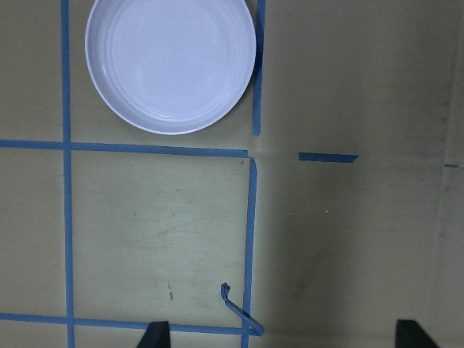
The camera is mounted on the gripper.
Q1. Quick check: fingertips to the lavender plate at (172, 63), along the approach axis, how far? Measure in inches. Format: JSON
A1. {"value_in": 12.2}

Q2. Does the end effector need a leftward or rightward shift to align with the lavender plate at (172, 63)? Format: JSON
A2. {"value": "left"}

